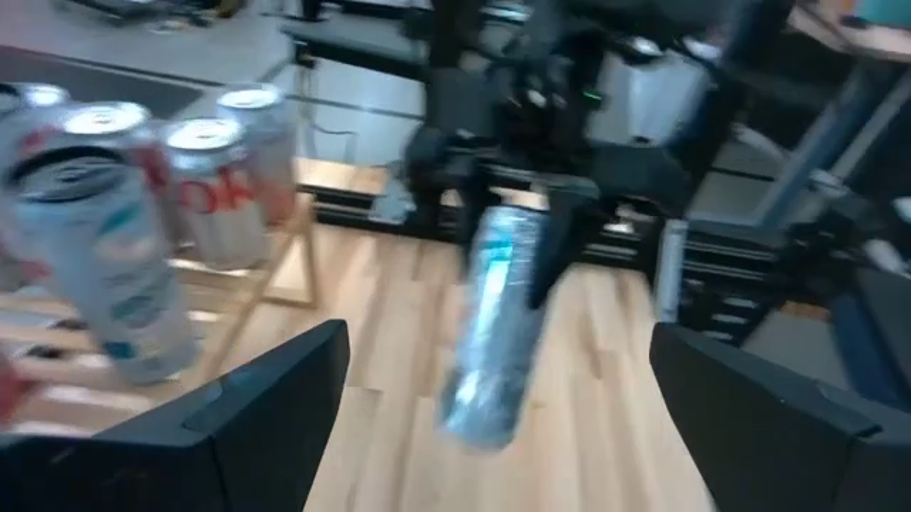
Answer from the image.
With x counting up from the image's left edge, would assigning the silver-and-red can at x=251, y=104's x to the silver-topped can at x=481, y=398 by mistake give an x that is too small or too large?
too small
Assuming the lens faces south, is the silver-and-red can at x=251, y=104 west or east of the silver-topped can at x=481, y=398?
east
